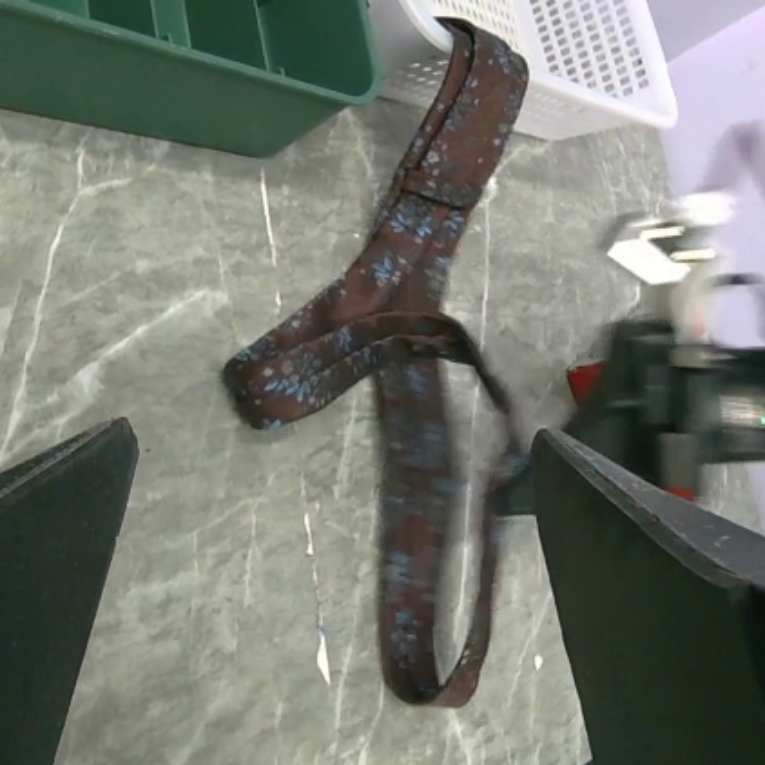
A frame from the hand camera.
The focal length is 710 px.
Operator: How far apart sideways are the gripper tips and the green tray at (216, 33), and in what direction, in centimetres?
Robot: Approximately 7.4 centimetres left.
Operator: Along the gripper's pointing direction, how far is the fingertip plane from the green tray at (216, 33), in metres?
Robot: Approximately 0.299 metres.
